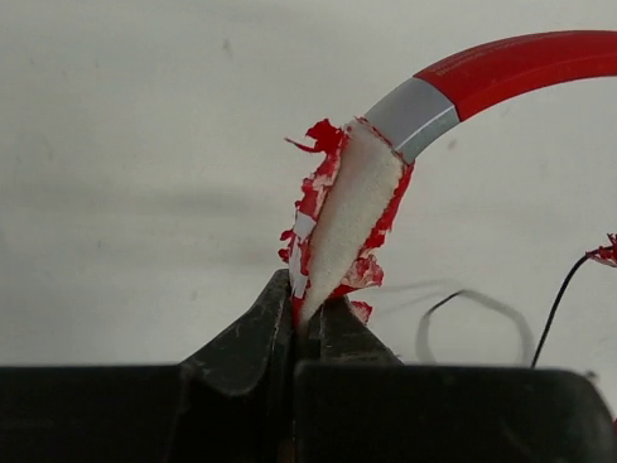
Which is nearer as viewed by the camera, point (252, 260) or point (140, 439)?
point (140, 439)

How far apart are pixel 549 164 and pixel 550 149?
0.015 meters

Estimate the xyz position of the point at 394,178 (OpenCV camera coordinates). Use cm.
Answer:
(1.7, -1.1, 9.9)

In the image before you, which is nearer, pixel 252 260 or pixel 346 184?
pixel 346 184

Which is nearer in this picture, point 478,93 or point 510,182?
point 478,93

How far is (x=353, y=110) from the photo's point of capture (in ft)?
1.249

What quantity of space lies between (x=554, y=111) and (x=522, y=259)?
5.72 inches

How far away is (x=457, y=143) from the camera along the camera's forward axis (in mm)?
416

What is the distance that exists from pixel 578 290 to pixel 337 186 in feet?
1.469

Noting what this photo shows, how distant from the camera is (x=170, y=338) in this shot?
0.331 metres

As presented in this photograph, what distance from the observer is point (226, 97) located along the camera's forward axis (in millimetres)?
346

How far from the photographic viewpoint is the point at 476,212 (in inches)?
16.62

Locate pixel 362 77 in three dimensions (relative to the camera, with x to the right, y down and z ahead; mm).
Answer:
(43, -120, 384)

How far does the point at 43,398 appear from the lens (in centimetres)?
3.4

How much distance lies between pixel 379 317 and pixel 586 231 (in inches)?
9.45

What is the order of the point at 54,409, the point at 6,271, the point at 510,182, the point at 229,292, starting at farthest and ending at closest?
1. the point at 510,182
2. the point at 229,292
3. the point at 6,271
4. the point at 54,409

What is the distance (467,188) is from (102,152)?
11.24 inches

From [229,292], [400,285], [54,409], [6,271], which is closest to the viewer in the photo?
[54,409]

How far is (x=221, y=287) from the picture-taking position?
0.343 metres

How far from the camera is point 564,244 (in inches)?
18.07

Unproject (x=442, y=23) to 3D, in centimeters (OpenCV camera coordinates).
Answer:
(11.3, -17.6, 41.2)

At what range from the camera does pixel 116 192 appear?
1.051 ft

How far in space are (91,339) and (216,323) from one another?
0.256 feet
